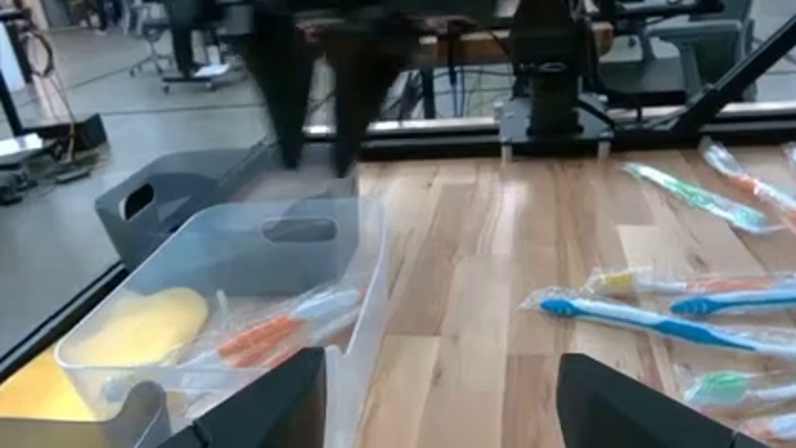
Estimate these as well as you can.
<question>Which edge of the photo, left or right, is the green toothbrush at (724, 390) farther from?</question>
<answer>Left.</answer>
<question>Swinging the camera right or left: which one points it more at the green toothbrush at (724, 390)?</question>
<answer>Right.</answer>
